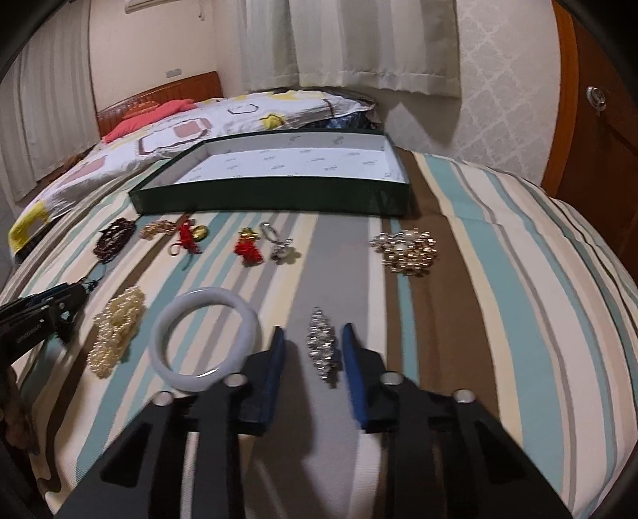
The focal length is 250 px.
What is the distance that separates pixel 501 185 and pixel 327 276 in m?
0.340

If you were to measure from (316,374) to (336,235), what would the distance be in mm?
116

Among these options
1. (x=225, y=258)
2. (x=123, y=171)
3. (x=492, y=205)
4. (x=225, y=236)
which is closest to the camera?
(x=225, y=258)

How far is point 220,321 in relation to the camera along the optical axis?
139mm

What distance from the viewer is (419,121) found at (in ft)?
2.370

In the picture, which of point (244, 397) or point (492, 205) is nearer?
point (244, 397)

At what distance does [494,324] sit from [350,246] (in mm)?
119

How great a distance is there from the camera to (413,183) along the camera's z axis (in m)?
0.259

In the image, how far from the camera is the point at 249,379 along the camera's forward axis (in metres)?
0.079

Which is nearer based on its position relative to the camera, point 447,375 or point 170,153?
point 447,375

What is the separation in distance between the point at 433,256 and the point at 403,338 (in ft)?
0.244

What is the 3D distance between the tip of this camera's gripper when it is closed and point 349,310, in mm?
29

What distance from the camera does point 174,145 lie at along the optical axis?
0.570 metres

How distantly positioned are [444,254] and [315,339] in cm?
12.1

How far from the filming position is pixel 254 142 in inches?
14.63

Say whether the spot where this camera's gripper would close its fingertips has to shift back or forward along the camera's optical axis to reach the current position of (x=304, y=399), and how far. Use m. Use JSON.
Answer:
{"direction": "back", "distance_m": 0.025}

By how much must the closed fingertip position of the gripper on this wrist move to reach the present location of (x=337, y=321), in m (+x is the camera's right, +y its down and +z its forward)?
(0.014, -0.009, 0.007)

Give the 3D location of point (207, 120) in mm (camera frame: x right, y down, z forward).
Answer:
(-361, -530, 672)

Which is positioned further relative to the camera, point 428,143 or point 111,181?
point 428,143

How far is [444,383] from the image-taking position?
10.2cm

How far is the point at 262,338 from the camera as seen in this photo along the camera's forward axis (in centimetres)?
13.1

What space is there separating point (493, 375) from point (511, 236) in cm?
16.6

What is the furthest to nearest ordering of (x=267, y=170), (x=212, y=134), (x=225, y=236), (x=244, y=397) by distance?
(x=212, y=134) > (x=267, y=170) > (x=225, y=236) > (x=244, y=397)

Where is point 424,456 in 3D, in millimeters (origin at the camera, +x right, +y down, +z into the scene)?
(28, 46, 43)

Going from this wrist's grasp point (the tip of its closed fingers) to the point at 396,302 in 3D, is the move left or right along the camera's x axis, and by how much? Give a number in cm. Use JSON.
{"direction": "right", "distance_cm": 5.1}

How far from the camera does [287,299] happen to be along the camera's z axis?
15.0 centimetres

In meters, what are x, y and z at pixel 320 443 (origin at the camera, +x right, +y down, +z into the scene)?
(0.004, 0.074, 0.088)
